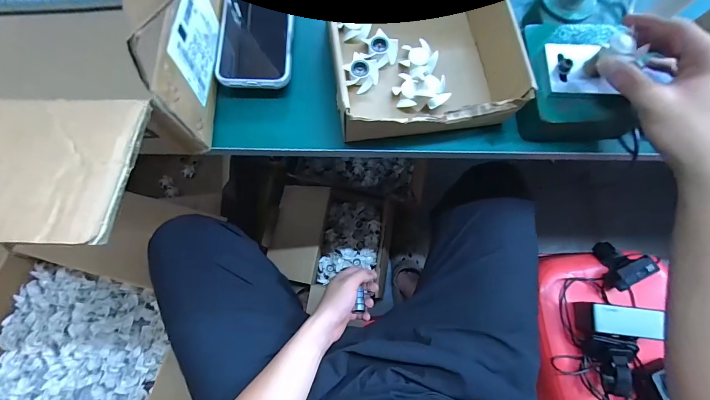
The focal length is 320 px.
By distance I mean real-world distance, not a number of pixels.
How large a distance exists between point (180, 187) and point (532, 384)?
1115 millimetres

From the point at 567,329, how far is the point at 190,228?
0.677 meters

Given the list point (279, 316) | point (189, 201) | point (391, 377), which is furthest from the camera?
point (189, 201)

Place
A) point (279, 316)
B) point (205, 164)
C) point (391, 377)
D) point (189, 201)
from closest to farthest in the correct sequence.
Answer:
point (391, 377)
point (279, 316)
point (189, 201)
point (205, 164)

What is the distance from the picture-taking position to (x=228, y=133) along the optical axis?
37.3cm

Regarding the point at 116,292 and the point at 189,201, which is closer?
the point at 116,292

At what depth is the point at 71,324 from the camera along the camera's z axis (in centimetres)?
70.4

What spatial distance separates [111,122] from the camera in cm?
24.2

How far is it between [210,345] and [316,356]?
0.156m

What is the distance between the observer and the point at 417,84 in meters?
0.375

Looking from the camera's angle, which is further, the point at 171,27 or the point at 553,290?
the point at 553,290

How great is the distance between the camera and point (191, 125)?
0.316 meters

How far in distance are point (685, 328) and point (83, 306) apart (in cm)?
100.2

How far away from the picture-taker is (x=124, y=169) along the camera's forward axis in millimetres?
229

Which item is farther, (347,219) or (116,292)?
(347,219)

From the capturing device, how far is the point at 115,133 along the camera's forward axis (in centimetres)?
23.7

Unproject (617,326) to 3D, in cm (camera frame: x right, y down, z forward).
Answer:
(42.3, 20.4, 51.7)

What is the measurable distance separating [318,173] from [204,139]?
66.3cm

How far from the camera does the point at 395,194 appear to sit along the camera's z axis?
991 millimetres

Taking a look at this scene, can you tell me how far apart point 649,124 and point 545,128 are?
0.301ft

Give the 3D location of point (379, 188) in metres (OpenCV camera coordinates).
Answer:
(0.074, -0.035, 0.982)

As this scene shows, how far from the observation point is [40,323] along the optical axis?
69.7cm

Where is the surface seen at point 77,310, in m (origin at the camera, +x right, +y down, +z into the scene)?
(-0.609, 0.243, 0.704)
